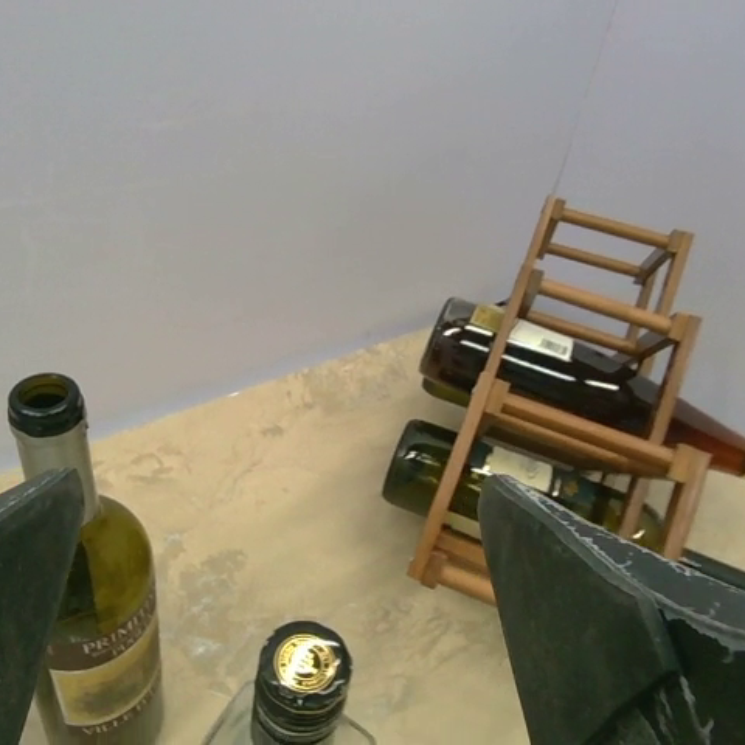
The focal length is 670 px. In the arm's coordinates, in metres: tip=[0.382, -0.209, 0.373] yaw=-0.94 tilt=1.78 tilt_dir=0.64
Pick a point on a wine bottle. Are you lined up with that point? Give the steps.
Wine bottle: pixel (421, 457)
Going straight down, the gripper lands at: (262, 688)
Error right in the image ≈ 0.116 m
Error up in the image ≈ 0.277 m
Image right, in the arm's axes = (cos(yaw), sin(yaw)) = (cos(-0.94), sin(-0.94)) = (0.590, -0.808)
Image up, in the arm's axes = (-sin(yaw), cos(yaw)) = (0.808, 0.590)
Move = error right * image right + error up * image up = 0.116 * (0.590, -0.808) + 0.277 * (0.808, 0.590) = (0.292, 0.070) m
Goal = tip + move = (0.382, -0.209) + (0.292, 0.070) = (0.674, -0.139) m
Distance to move = sqrt(0.292^2 + 0.070^2) = 0.300 m
Lined up (within 0.02 m)? 0.300 >= 0.02, so no
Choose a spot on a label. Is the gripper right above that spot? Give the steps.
Label: pixel (104, 668)
Going straight down, the gripper lands at: (262, 688)
Error right in the image ≈ -0.076 m
Error up in the image ≈ 0.077 m
Image right, in the arm's axes = (cos(yaw), sin(yaw)) = (cos(-0.94), sin(-0.94)) = (0.590, -0.808)
Image up, in the arm's axes = (-sin(yaw), cos(yaw)) = (0.808, 0.590)
Move = error right * image right + error up * image up = -0.076 * (0.590, -0.808) + 0.077 * (0.808, 0.590) = (0.017, 0.107) m
Goal = tip + move = (0.382, -0.209) + (0.017, 0.107) = (0.399, -0.102) m
Distance to move = sqrt(0.017^2 + 0.107^2) = 0.108 m
Lined up (within 0.02 m)? 0.108 >= 0.02, so no
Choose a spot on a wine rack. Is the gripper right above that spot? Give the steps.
Wine rack: pixel (447, 562)
Going straight down, the gripper lands at: (262, 688)
Error right in the image ≈ 0.103 m
Error up in the image ≈ 0.140 m
Image right, in the arm's axes = (cos(yaw), sin(yaw)) = (cos(-0.94), sin(-0.94)) = (0.590, -0.808)
Image up, in the arm's axes = (-sin(yaw), cos(yaw)) = (0.808, 0.590)
Move = error right * image right + error up * image up = 0.103 * (0.590, -0.808) + 0.140 * (0.808, 0.590) = (0.174, -0.001) m
Goal = tip + move = (0.382, -0.209) + (0.174, -0.001) = (0.556, -0.210) m
Distance to move = sqrt(0.174^2 + (-0.001)^2) = 0.174 m
Lined up (within 0.02 m)? 0.174 >= 0.02, so no
